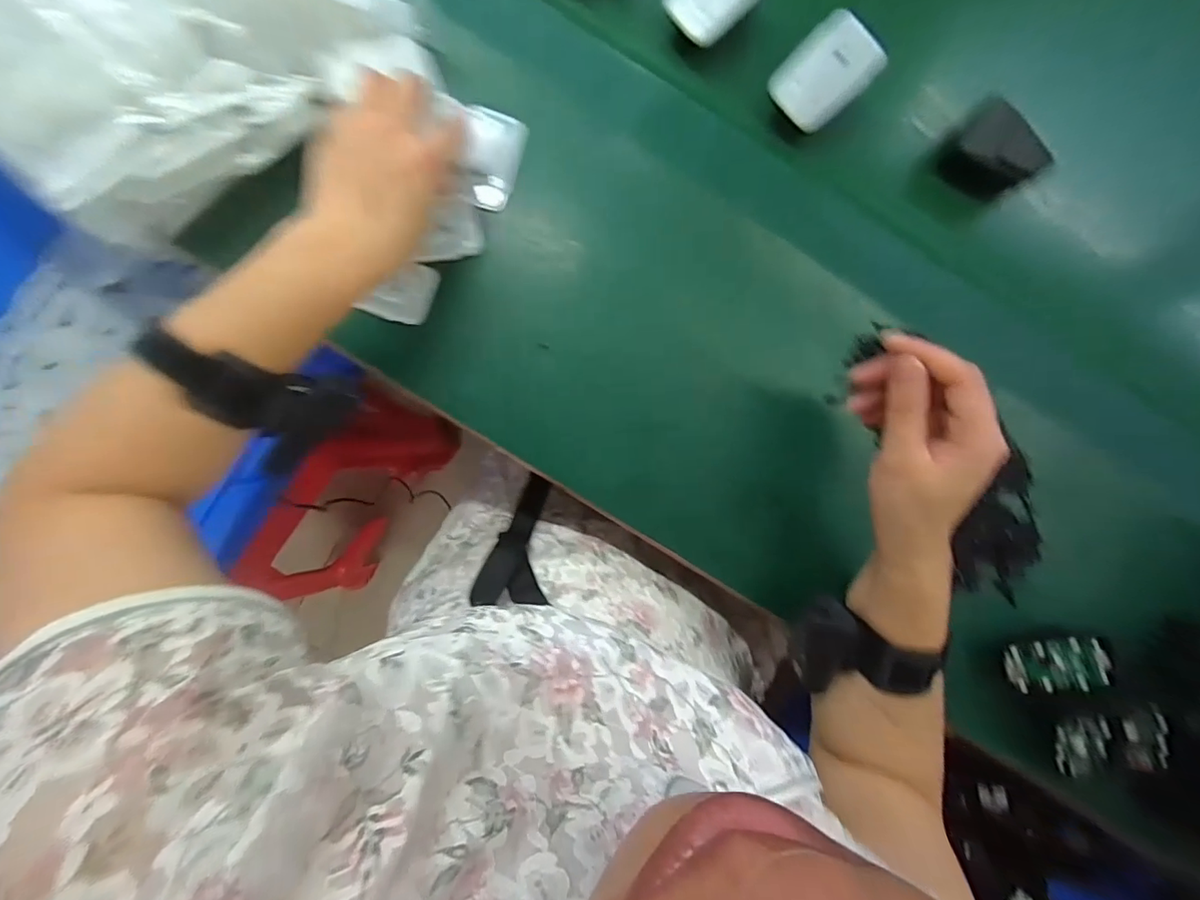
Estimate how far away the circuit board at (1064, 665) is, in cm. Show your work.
Endpoints: (1001, 669), (1113, 662)
Real size ≈ 8.2 cm
Apparent size = √((1113 − 1001)² + (669 − 662)²) = 112 px
Focal length ≈ 510 px
Distance = focal length × real size / apparent size = 510 × 8.2 / 112 = 37.3 cm
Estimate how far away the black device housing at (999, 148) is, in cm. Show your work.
Endpoints: (946, 183), (1025, 118)
Real size ≈ 7.7 cm
Apparent size = √((1025 − 946)² + (183 − 118)²) = 102 px
Distance = focal length × real size / apparent size = 510 × 7.7 / 102 = 38.5 cm
